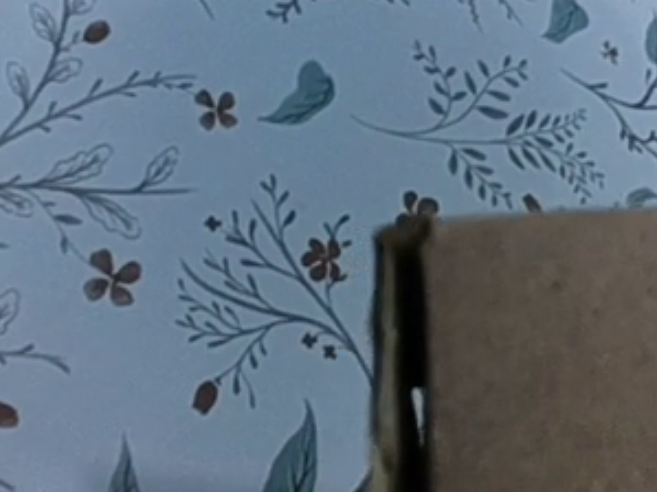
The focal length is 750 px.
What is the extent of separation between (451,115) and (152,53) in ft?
0.325

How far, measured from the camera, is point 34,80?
17.6 cm

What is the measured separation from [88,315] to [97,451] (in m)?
0.032

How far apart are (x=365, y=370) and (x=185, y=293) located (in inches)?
2.09

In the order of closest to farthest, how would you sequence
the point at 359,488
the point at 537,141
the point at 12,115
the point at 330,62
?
the point at 12,115, the point at 359,488, the point at 330,62, the point at 537,141

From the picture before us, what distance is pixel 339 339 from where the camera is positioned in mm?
201

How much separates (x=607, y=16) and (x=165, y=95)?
201 millimetres

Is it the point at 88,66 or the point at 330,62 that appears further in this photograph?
the point at 330,62

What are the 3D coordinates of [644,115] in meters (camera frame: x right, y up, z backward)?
(0.132, 0.053, -0.291)

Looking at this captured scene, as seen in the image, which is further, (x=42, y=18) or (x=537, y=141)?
(x=537, y=141)

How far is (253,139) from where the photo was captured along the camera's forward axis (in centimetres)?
20.3

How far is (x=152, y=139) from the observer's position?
189mm

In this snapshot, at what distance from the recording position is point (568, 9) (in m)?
0.282

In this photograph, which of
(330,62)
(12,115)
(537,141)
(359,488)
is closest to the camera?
(12,115)

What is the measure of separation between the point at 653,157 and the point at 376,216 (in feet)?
0.463

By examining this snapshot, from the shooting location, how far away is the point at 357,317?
0.205 m

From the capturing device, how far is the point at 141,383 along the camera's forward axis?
174 millimetres

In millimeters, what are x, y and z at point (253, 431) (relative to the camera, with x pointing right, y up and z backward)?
(-19, -46, -184)

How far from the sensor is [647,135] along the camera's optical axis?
0.944ft

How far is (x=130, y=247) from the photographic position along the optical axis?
0.180 meters

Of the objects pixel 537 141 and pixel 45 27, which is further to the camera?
pixel 537 141

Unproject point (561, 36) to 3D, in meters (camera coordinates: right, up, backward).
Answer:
(0.091, 0.082, -0.276)

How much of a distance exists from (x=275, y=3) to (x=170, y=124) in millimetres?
54
